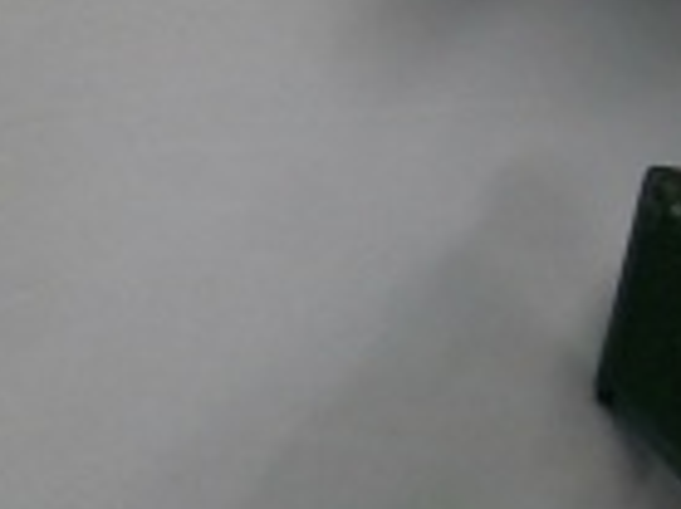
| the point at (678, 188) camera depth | 9.0 centimetres |
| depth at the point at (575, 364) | 11.1 centimetres |
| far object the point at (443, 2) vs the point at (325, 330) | the point at (443, 2) |
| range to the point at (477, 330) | 11.0 centimetres |
